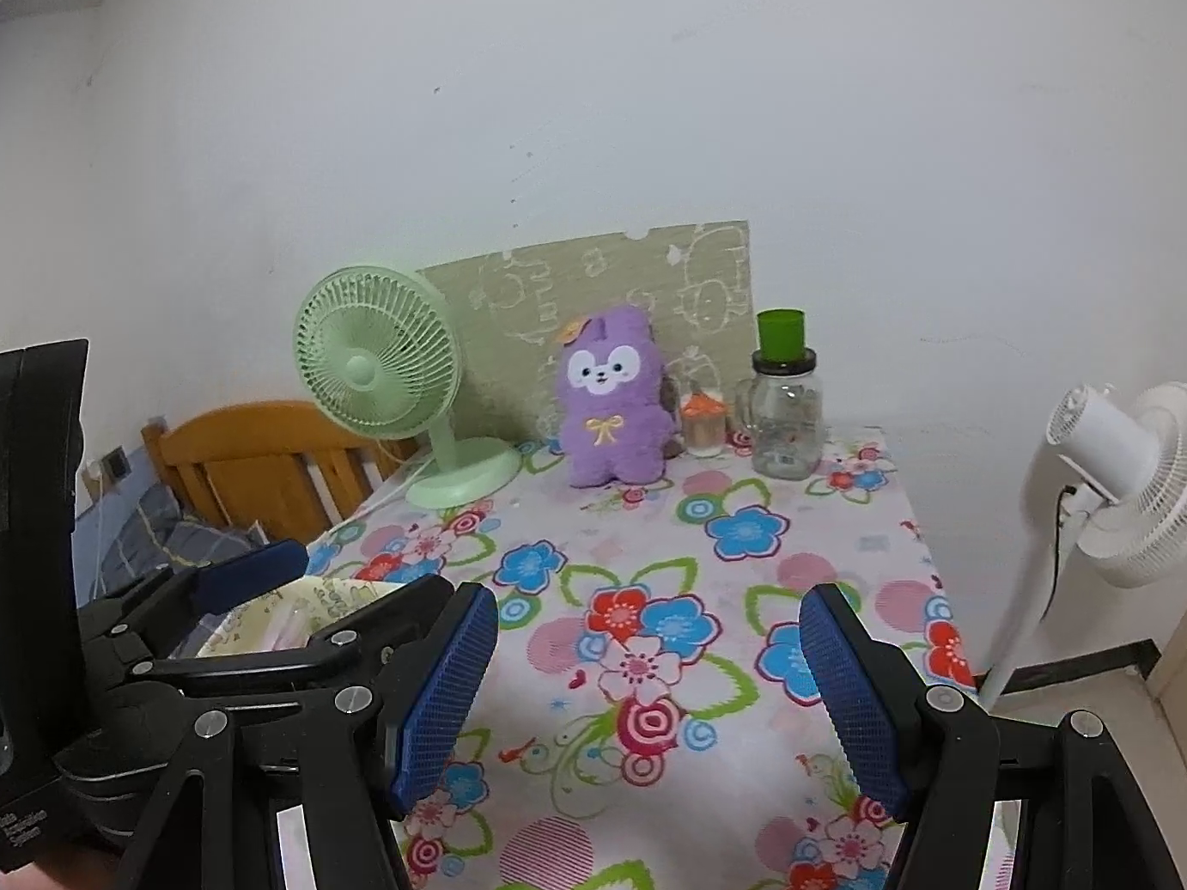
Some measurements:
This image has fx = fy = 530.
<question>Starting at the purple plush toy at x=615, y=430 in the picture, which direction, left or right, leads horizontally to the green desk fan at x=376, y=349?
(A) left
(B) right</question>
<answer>(A) left</answer>
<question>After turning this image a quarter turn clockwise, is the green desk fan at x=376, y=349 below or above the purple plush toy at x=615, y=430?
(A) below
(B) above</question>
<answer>(B) above</answer>
